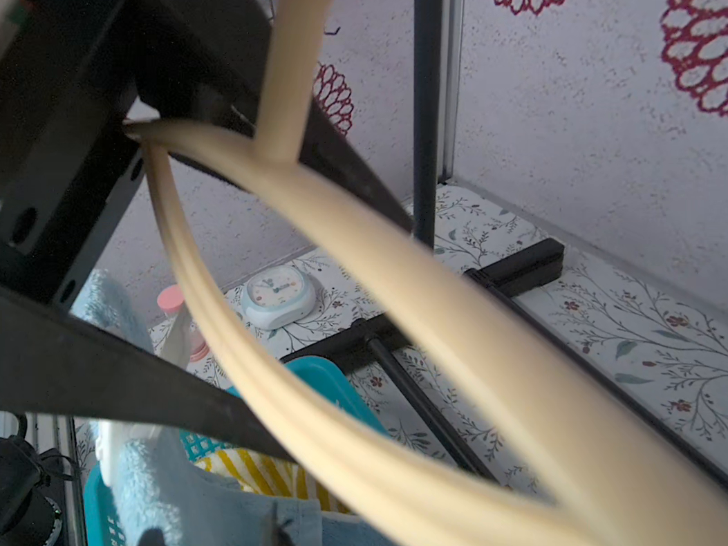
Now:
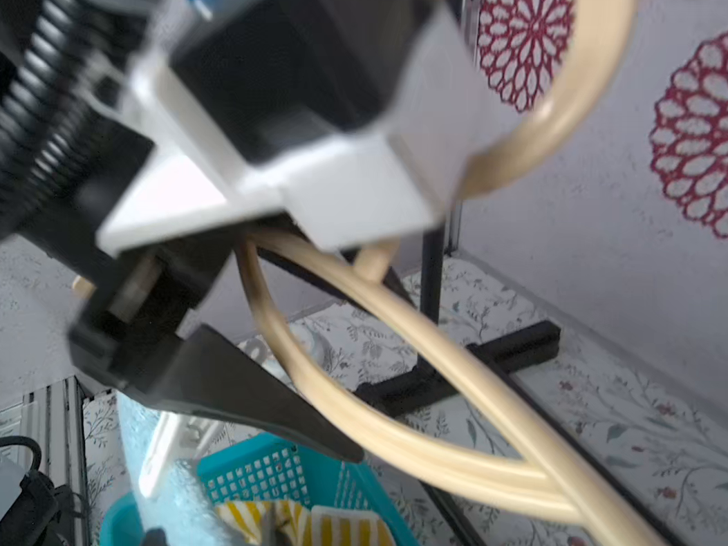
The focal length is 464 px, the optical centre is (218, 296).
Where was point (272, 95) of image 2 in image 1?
moved
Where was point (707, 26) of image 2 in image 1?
out of view
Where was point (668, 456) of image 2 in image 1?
[682, 368]
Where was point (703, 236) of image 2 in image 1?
[720, 127]
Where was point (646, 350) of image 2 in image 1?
[655, 261]
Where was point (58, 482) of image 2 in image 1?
[45, 446]
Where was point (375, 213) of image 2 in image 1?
moved
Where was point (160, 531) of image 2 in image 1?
on the gripper
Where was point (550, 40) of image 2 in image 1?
out of view
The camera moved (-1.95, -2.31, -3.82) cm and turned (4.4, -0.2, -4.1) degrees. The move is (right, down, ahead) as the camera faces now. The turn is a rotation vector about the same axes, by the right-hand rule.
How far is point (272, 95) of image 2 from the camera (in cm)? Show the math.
Same point in image 1: it moved, so can't triangulate
Depth: about 6.9 cm
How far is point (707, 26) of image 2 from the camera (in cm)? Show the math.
Same point in image 1: out of view, so can't triangulate
Depth: about 45.0 cm
